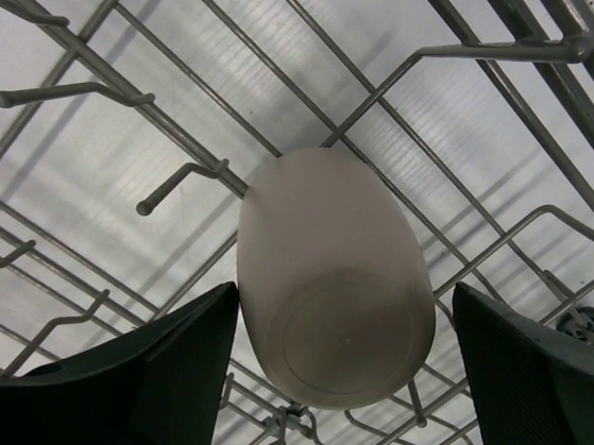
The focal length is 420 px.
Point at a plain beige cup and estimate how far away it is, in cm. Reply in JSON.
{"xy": [336, 290], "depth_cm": 11.3}
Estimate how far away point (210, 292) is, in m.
0.132
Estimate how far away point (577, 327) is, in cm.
26.9
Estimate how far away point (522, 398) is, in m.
0.087
